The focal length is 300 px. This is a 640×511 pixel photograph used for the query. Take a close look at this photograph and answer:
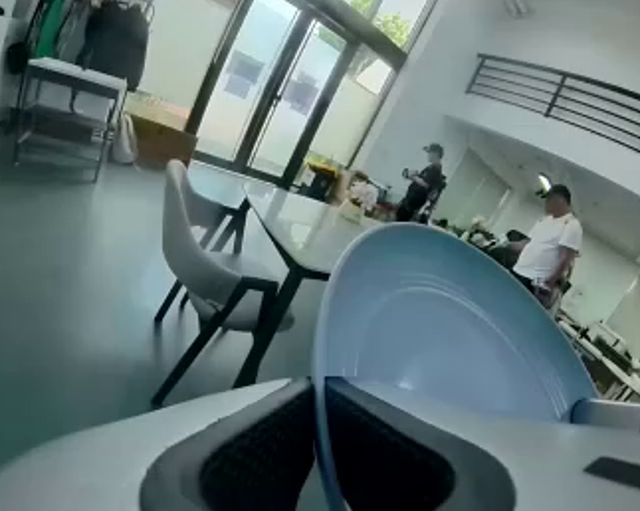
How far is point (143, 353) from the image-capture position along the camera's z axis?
107.1 centimetres

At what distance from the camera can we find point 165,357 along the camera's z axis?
1109mm

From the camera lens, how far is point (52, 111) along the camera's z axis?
161.0 cm

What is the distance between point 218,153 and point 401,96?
283.2 centimetres

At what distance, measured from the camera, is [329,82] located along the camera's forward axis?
3.769 meters

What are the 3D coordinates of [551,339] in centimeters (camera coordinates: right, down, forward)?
(15.8, 6.0, 17.4)

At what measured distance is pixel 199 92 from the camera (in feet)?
9.939

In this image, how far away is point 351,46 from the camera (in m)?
3.614

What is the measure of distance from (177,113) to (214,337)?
2894 mm

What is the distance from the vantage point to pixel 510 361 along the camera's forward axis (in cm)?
17.4

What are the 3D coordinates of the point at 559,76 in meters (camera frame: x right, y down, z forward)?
(3.610, -2.605, 3.327)

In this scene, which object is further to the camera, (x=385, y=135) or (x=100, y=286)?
(x=385, y=135)

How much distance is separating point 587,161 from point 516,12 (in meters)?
3.115

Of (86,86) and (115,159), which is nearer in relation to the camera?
(86,86)

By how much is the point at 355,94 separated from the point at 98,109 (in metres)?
3.459

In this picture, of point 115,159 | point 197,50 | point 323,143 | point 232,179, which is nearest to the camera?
point 115,159

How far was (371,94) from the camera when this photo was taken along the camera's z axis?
166.56 inches
